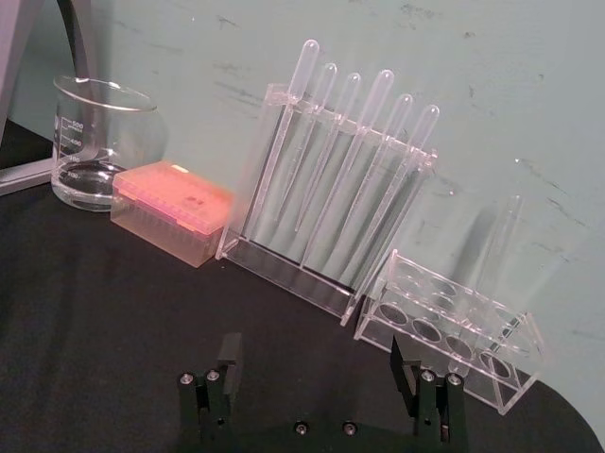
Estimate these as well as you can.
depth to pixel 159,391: 25.2 cm
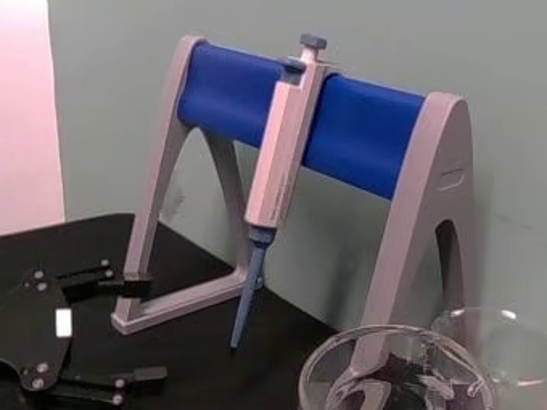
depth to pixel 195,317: 65.3 cm
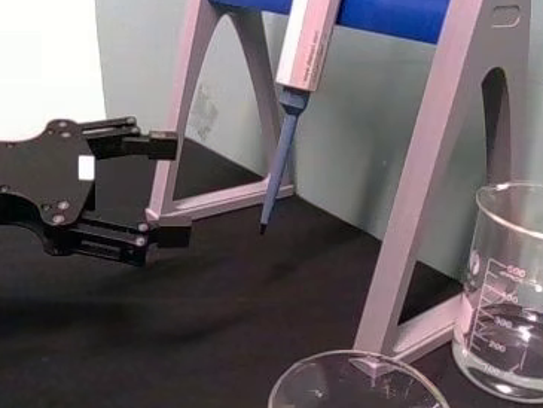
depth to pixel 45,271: 48.8 cm
